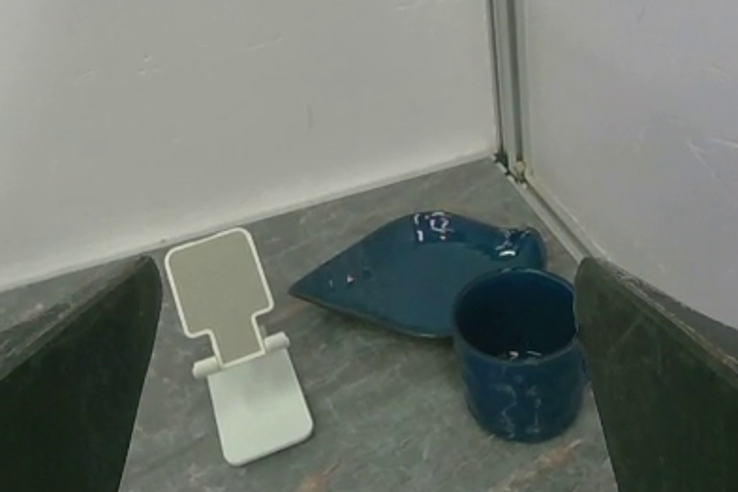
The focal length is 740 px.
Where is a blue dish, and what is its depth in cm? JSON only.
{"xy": [400, 278], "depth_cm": 62.8}
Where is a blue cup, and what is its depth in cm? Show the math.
Pixel: (513, 316)
Edges: (507, 269), (532, 441)
Apparent span = √((532 - 507)² + (441 - 269)²) = 174 px
True span ≈ 11.6 cm
Distance = focal length × true span / apparent span = 740 × 11.6 / 174 = 49.3 cm
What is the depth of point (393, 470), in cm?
49.1
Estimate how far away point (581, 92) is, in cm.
65.4
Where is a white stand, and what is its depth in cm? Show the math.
Pixel: (216, 275)
Edges: (200, 241), (274, 452)
Apparent span = √((274 - 200)² + (452 - 241)²) = 224 px
True span ≈ 15.8 cm
Distance = focal length × true span / apparent span = 740 × 15.8 / 224 = 52.2 cm
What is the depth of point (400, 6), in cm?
74.4
